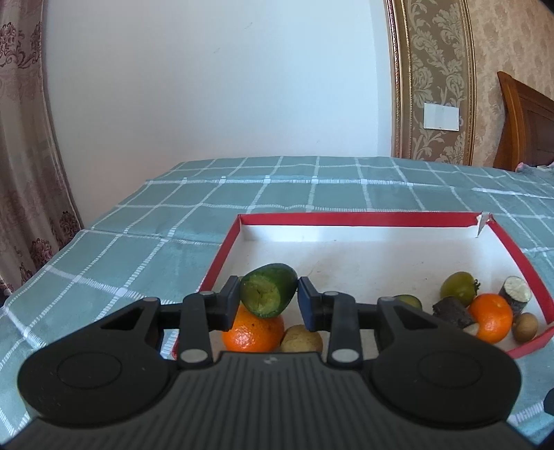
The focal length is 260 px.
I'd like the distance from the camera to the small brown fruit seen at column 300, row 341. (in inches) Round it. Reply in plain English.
Depth: 6 inches.
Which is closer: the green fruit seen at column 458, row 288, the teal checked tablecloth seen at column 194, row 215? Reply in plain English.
Should be the green fruit.
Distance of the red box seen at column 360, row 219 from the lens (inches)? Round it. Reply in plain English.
11 inches.
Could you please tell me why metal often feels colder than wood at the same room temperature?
Metal conducts heat away from your skin faster than wood does.
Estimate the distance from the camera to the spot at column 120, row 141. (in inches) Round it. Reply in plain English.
Roughly 30 inches from the viewpoint.
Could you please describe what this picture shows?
A black gripper holds a dark green, round item above a shallow container with other roundish items in it, on a table covered with a checked cloth.
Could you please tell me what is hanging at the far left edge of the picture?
A patterned curtain.
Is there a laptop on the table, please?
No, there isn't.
